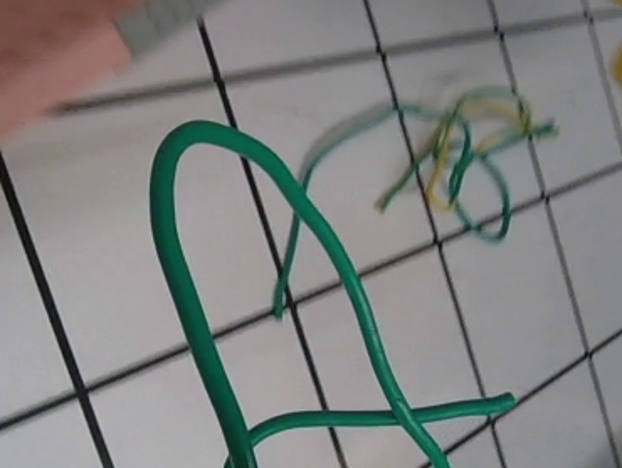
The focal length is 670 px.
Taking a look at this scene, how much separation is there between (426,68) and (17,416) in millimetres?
268

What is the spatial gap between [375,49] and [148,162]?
0.473 feet

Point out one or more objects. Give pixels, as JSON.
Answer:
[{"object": "green cable", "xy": [165, 234]}]

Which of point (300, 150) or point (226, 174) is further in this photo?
point (300, 150)

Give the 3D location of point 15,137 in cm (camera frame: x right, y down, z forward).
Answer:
(-10.4, -3.4, 23.1)

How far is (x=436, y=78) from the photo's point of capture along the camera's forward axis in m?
0.372

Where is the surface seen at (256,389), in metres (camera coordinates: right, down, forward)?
(-0.023, 0.065, 0.273)

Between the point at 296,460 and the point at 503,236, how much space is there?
0.596 feet

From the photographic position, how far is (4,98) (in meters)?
0.149

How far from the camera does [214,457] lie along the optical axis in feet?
0.840

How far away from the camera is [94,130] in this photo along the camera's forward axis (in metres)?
0.250

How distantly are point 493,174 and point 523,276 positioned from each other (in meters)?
0.061

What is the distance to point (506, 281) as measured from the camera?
1.253 feet

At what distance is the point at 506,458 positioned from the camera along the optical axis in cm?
36.0

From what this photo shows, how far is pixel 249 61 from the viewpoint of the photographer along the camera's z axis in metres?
0.299

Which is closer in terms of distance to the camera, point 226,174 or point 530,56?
point 226,174

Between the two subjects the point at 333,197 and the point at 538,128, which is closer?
the point at 333,197

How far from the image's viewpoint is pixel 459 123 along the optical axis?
378 millimetres
